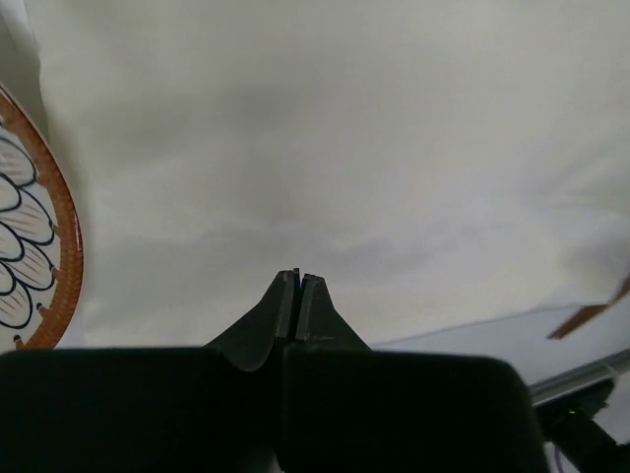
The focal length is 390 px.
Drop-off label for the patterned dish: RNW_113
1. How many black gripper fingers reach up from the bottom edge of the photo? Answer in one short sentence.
There are two black gripper fingers.
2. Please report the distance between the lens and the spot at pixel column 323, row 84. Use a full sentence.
The photo places the spot at pixel column 323, row 84 at a depth of 199 mm.
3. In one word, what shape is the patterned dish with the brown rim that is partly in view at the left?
Round
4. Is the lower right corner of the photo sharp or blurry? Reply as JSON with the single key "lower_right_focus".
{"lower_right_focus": "blurry"}
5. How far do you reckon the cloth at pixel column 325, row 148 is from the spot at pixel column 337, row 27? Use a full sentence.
The segment joining the cloth at pixel column 325, row 148 and the spot at pixel column 337, row 27 has a length of 60 mm.
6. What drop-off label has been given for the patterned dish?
It is RNW_113.
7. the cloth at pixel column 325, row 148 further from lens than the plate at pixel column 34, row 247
yes
